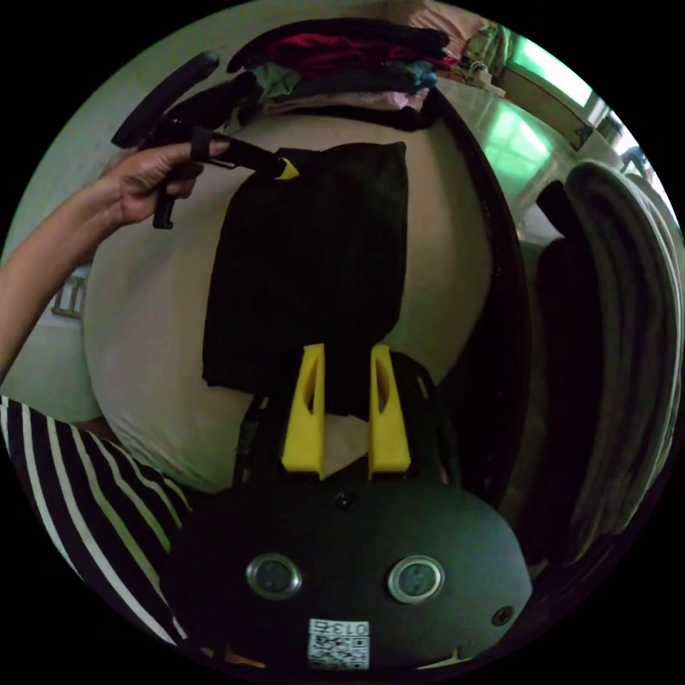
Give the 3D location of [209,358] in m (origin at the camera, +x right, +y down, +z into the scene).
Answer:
(-0.187, 0.012, 0.238)

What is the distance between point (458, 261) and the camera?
22.0 cm

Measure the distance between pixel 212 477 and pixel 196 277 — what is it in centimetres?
32.9

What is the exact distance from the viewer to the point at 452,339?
219 millimetres

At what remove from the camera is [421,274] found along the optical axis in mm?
224

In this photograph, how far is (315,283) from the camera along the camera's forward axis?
0.221 meters

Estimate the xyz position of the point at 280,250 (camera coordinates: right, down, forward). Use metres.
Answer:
(-0.081, -0.123, 0.222)

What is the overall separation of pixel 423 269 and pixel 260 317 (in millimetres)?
211

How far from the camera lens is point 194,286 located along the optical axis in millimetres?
249

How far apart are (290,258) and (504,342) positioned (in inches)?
11.04

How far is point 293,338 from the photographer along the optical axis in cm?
22.7

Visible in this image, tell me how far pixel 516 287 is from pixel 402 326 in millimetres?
144

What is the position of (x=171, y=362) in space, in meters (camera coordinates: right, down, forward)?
(-0.282, 0.020, 0.251)

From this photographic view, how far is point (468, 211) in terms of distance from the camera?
0.220m

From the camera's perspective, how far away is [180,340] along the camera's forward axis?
0.249 metres

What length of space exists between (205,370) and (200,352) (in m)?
0.029

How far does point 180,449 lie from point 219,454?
9.6 centimetres

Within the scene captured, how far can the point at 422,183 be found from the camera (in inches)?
9.01

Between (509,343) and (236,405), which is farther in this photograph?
(236,405)
